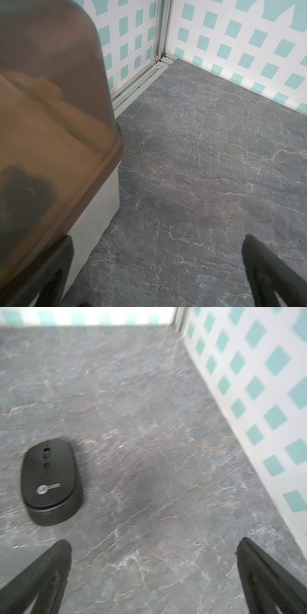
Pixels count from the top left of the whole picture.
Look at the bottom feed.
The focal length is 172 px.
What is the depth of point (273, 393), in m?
0.268
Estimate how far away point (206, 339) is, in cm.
38.0
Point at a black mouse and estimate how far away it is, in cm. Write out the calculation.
Pixel: (50, 477)
Opposite edges: (40, 442), (60, 523)
Size in the image = sqrt((60 - 40)^2 + (523 - 442)^2) = 83 px
True size ≈ 9.8 cm
Depth = focal length * true size / size in the image = 172 * 9.8 / 83 = 20.3 cm
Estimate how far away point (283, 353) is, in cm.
24.5
